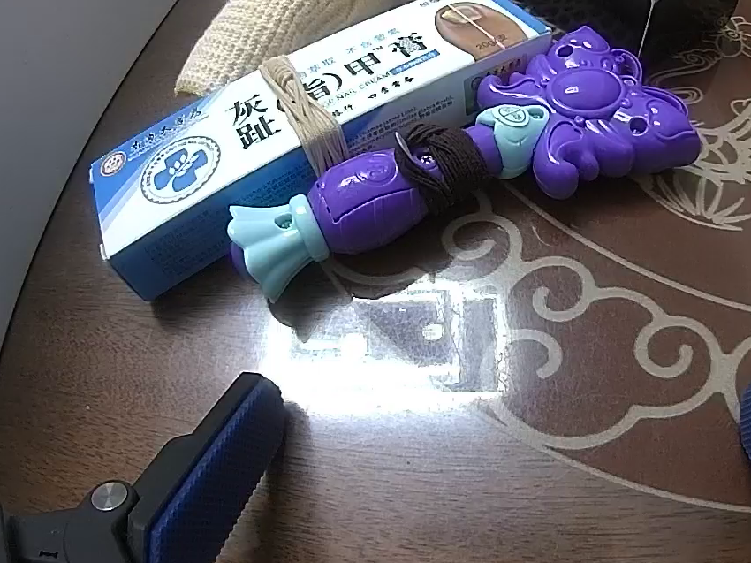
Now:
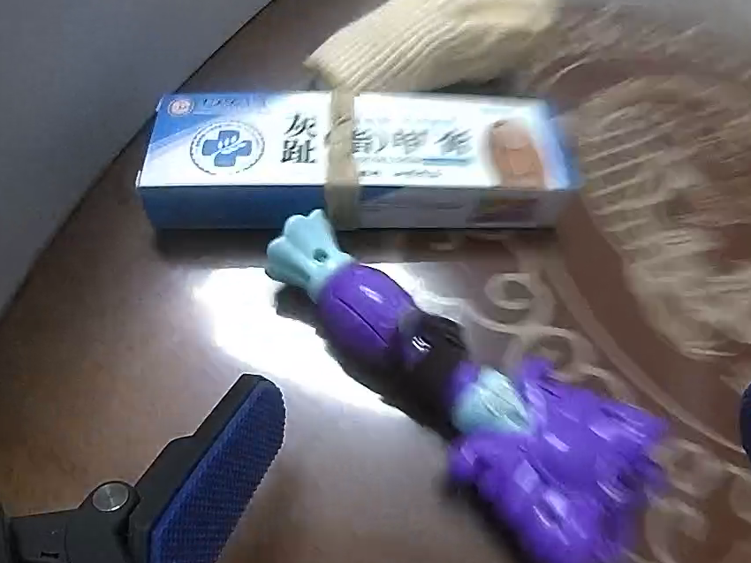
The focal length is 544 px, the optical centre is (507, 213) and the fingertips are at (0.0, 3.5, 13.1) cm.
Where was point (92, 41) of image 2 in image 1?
out of view
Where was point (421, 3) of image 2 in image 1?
out of view
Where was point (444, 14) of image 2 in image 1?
out of view
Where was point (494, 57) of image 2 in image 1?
out of view
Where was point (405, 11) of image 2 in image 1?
out of view
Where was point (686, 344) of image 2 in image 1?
[710, 215]
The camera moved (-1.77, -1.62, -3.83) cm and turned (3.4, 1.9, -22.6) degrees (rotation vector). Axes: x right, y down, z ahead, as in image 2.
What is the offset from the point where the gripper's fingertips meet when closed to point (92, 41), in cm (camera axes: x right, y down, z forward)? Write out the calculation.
Match in image 1: out of view, so can't triangulate
Estimated depth ≈ 12.6 cm
Right of the camera ≈ -12.9 cm
Down from the camera ≈ -5.3 cm
From the fingertips = (right, down, depth) − fingertips = (-12.9, -5.3, 12.6) − (0.0, 3.5, 13.1) = (-12.9, -8.8, -0.5) cm
If I closed now, would that point be between the fingertips? no
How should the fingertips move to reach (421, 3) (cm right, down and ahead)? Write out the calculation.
Match in image 1: out of view, so can't triangulate
Estimated depth ≈ 20.4 cm
Right of the camera ≈ -3.4 cm
Down from the camera ≈ -8.4 cm
From the fingertips = (right, down, depth) − fingertips = (-3.4, -8.4, 20.4) − (0.0, 3.5, 13.1) = (-3.4, -11.9, 7.3) cm
If I closed now, would that point be between the fingertips? no
